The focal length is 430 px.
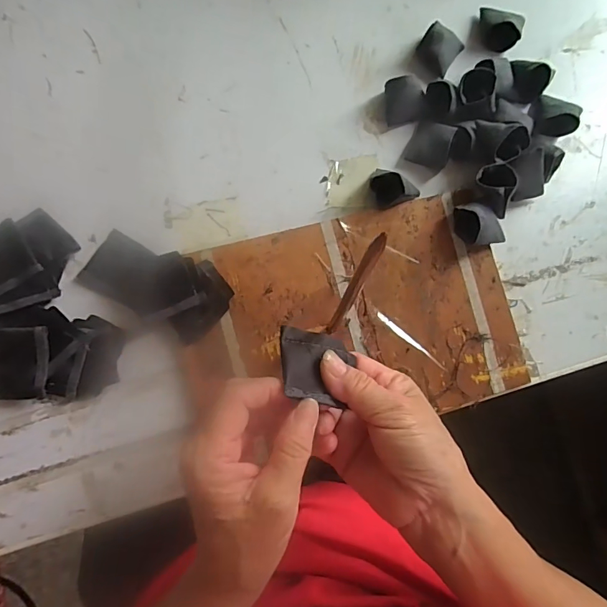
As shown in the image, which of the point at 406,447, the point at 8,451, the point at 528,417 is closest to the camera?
the point at 406,447

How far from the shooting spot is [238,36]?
15.70 inches

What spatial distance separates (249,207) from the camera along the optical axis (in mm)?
376

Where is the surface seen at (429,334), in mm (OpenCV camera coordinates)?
(107, 27, 353)

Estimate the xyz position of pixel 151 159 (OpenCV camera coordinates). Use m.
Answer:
(-0.127, -0.120, 0.380)

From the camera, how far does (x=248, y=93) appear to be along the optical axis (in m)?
0.391

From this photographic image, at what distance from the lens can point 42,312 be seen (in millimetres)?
347

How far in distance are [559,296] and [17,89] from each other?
0.501m

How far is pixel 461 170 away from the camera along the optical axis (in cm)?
37.9

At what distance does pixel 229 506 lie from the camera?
0.211m

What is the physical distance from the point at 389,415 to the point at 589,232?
0.951ft

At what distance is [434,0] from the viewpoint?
41.0 centimetres

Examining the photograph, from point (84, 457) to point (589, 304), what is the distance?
445 mm

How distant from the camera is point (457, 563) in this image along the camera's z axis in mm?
230

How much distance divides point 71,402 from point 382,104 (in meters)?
0.361

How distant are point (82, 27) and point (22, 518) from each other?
405 millimetres

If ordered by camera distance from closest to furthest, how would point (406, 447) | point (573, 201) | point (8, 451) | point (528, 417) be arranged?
point (406, 447)
point (8, 451)
point (573, 201)
point (528, 417)

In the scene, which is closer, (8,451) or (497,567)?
(497,567)

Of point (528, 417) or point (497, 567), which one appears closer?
point (497, 567)

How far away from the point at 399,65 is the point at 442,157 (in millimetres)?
101

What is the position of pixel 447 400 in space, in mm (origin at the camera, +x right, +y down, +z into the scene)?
(119, 80, 344)

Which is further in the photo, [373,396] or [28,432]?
[28,432]

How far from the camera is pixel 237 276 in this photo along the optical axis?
0.355 m
